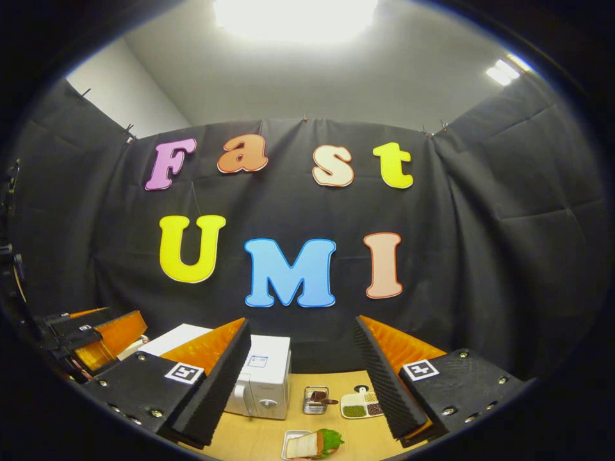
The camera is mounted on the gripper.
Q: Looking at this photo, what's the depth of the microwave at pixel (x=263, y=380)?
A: Approximately 334 millimetres.
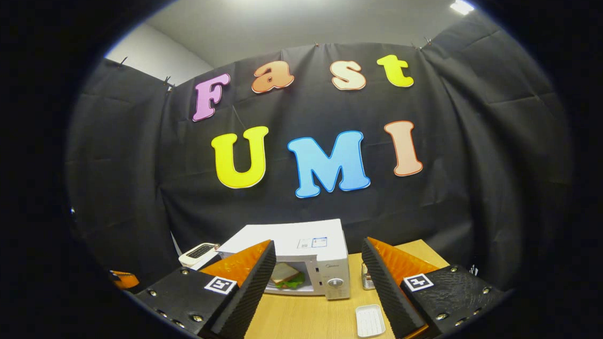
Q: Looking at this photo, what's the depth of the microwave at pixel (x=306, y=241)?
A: Approximately 474 millimetres.
